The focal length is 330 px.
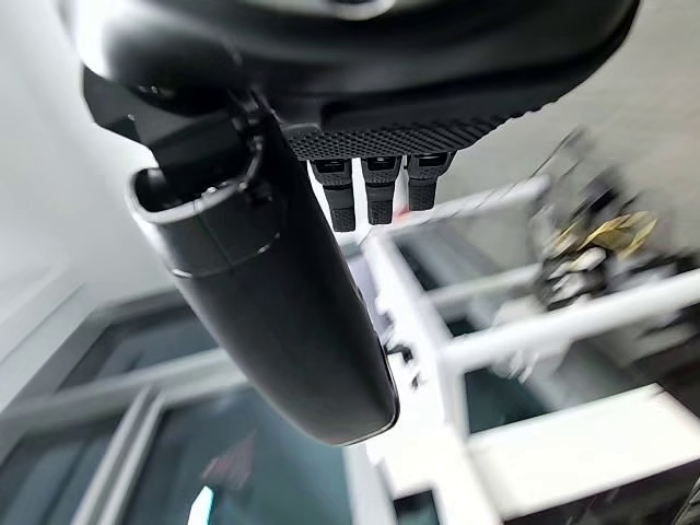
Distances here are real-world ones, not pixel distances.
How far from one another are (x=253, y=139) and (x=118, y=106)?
19 millimetres

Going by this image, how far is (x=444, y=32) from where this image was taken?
1.70 inches

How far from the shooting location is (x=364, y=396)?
8.7 centimetres

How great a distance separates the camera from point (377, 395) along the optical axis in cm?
9.0

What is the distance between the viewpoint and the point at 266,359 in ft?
0.234

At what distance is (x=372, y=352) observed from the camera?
0.086 metres

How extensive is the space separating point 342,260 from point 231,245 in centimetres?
2.7

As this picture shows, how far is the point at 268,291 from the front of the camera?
0.200 ft

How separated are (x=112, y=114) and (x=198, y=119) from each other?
0.51 inches

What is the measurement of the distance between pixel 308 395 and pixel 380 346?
1.07 inches

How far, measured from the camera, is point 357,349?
8.0cm

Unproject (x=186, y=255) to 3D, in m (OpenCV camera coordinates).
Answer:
(-0.027, -0.003, 0.056)

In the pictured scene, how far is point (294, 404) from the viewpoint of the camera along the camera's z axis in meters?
0.082

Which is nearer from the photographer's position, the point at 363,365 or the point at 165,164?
the point at 165,164

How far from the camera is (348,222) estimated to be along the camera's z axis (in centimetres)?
16.4

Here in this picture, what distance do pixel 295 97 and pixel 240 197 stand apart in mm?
18

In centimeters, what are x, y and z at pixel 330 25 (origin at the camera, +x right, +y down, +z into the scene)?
(-0.2, -3.1, 4.1)

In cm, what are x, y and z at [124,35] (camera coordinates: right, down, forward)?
(-2.8, -2.9, 4.0)

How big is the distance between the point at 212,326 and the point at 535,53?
7.1 centimetres

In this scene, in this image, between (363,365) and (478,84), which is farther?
(363,365)

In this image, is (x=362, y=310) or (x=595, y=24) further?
(x=362, y=310)
